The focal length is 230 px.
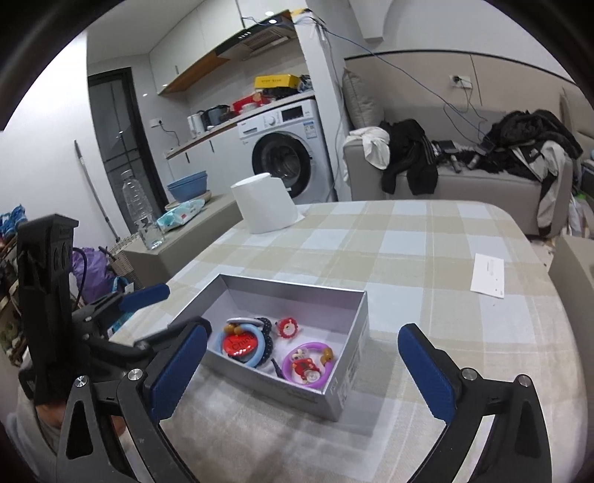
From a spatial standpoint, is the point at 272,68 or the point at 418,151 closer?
the point at 418,151

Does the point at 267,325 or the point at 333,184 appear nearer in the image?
the point at 267,325

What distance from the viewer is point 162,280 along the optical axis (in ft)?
1.701

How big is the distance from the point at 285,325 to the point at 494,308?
0.795 feet

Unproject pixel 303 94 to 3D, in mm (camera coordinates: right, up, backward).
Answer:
(-5, 1000, -1142)

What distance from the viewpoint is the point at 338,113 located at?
1.136 metres

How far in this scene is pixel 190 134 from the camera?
2144 millimetres

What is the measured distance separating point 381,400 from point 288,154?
1500 millimetres

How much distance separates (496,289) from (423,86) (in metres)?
1.673

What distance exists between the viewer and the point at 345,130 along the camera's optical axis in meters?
1.217

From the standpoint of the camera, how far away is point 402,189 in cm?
101.3

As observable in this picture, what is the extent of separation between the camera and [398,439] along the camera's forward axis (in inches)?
4.84

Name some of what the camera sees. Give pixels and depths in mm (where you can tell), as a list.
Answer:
- white paper slip [488,275]: 230 mm
- grey open box [345,386]: 158 mm
- white upturned paper cup [266,203]: 486 mm
- purple ring [306,366]
- red round badge [240,344]: 216 mm
- small red charm [287,328]: 237 mm

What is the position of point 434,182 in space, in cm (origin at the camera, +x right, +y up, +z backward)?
(61.7, 35.8, -91.2)

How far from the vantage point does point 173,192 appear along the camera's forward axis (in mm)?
698

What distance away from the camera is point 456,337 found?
0.183 m

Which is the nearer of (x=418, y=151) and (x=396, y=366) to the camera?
(x=396, y=366)

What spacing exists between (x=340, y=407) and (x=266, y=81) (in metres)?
1.750
